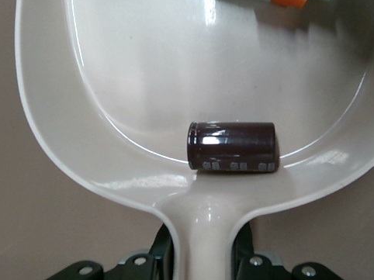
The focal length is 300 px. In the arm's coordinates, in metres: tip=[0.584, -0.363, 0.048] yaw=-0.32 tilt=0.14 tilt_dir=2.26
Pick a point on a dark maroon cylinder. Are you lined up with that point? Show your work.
Dark maroon cylinder: at (232, 147)
Where the gripper would land: (205, 249)
Offset right in the picture ≈ 0.015 m
Offset up in the picture ≈ 0.054 m
Picture right, in the arm's axes = (cos(yaw), sin(yaw)) = (cos(-0.32), sin(-0.32)) = (0.949, -0.315)
Picture up, in the arm's axes = (-sin(yaw), cos(yaw)) = (0.315, 0.949)
Move = offset right × picture right + offset up × picture up = 0.015 × (0.949, -0.315) + 0.054 × (0.315, 0.949) = (0.031, 0.047) m
Goal = tip + move = (0.584, -0.363) + (0.031, 0.047) = (0.615, -0.316) m
Distance to move = √(0.031² + 0.047²) = 0.056 m
Lined up (within 0.02 m)? 0.056 ≥ 0.02, so no
